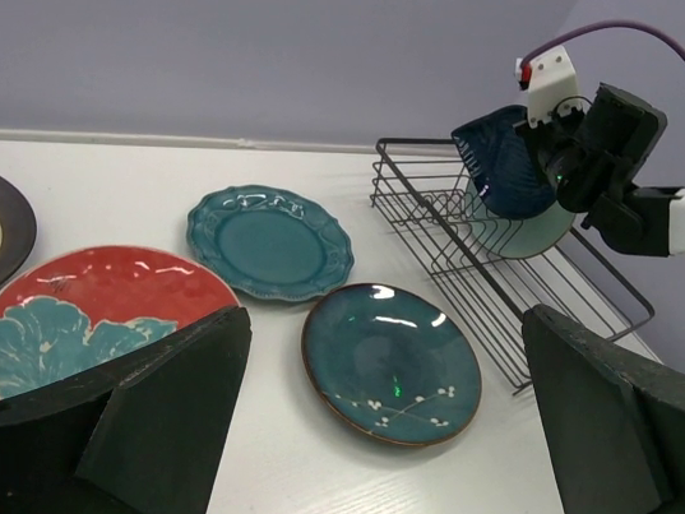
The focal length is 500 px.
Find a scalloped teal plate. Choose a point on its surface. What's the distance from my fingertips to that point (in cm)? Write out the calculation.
Where the fingertips would meet: pixel (385, 312), depth ≈ 14.9 cm
Scalloped teal plate: pixel (276, 246), depth ≈ 62.8 cm
Ahead = object depth − fingertip depth = 62.8 − 14.9 = 47.9 cm
Right of the fingertips ≈ -15.7 cm
Down from the fingertips ≈ -3.0 cm
Straight-line distance = √(ahead² + right² + down²) = √(47.9² + (-15.7)² + (-3.0)²) = 50.5 cm
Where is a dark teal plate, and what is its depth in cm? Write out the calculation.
Pixel: (392, 364)
Edges: (308, 315), (474, 414)
Size in pixels = √((474 − 308)² + (414 − 315)²) = 193 px
True size ≈ 21.0 cm
Depth = focal length × true size / size in pixels = 500 × 21.0 / 193 = 54.4 cm
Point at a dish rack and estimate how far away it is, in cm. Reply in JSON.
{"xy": [420, 198], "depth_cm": 67.8}
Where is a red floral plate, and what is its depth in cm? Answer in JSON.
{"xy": [102, 301], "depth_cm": 47.6}
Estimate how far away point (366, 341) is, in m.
0.575
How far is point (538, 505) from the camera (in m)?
0.518
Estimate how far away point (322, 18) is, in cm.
71.0
